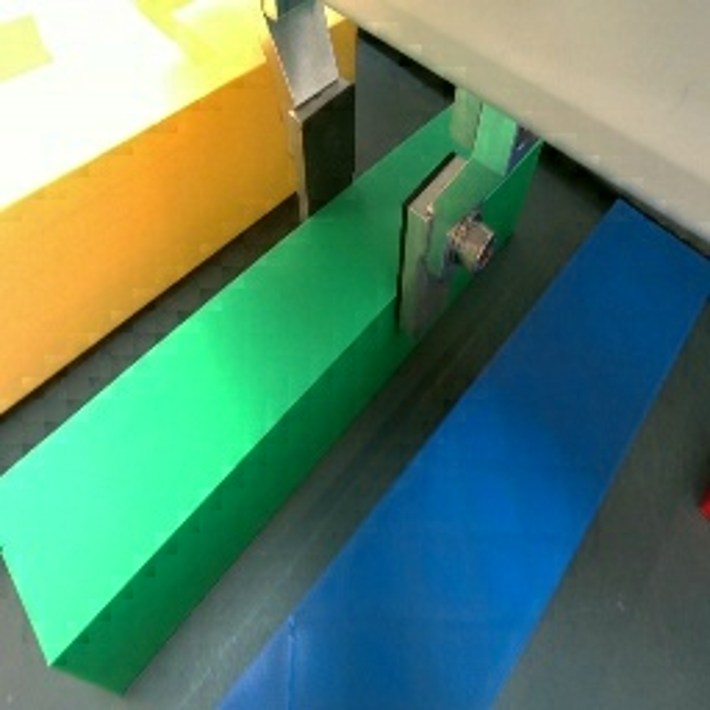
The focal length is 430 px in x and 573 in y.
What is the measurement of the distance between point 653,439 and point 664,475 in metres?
0.011

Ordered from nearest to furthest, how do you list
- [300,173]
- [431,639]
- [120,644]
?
[431,639]
[120,644]
[300,173]

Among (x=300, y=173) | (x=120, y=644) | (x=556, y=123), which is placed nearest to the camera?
(x=556, y=123)

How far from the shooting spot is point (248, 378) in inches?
4.94

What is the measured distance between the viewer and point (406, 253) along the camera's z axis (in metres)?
0.131

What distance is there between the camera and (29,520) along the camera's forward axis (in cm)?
10.3

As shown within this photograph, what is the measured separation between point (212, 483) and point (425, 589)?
5.6 centimetres

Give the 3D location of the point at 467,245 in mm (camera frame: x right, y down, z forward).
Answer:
(34, -23, 123)

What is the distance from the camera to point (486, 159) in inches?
4.77

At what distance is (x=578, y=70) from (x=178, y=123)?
0.401 feet

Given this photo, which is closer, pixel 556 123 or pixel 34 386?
pixel 556 123

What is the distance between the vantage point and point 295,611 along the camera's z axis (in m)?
0.089

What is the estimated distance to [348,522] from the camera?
0.136 metres

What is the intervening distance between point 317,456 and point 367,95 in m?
0.173

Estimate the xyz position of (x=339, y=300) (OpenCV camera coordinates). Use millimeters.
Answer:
(-2, -13, 141)

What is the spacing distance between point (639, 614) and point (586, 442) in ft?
0.169

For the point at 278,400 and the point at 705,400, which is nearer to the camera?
the point at 278,400

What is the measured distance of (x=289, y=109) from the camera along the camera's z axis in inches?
5.70

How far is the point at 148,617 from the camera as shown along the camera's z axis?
11.3 centimetres

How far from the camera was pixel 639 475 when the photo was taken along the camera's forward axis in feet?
0.488

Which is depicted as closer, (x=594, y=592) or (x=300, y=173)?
(x=594, y=592)

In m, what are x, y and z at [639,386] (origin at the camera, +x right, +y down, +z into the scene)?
(0.082, 0.007, 0.120)
